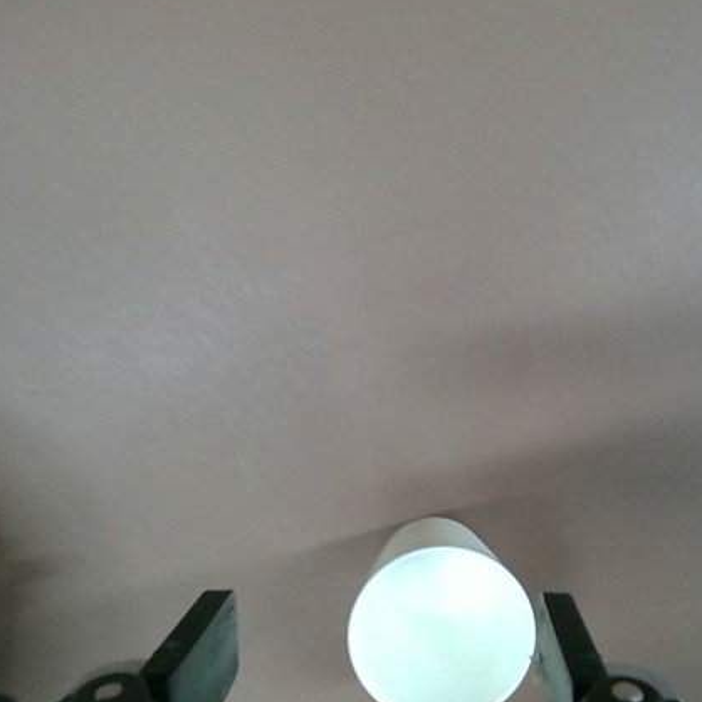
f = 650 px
Along the tool axis, the cup at (457, 654) sits beyond the tool tip by 101 millimetres.
To be in line with the cup at (457, 654), the fingertips should slide 23 millimetres to the right.
